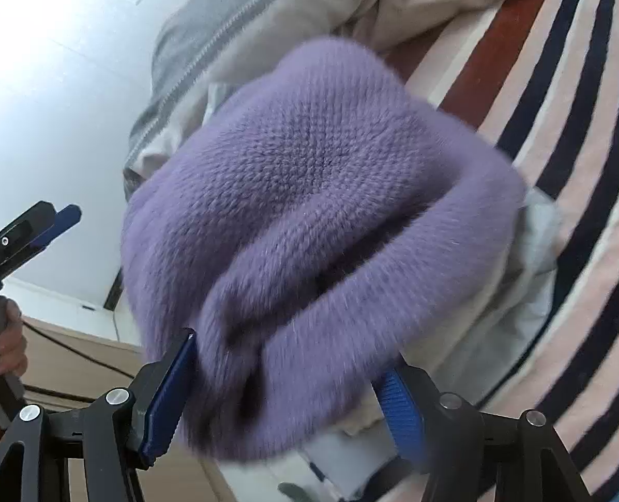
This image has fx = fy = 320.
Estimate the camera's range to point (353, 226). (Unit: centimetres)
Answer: 9.5 cm
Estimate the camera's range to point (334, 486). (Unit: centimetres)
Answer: 14.0 cm
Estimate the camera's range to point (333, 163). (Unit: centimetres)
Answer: 9.9 cm
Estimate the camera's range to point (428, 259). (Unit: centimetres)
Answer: 9.0 cm
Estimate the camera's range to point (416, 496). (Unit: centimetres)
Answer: 11.5 cm
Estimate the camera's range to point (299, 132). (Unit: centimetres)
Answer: 9.9 cm
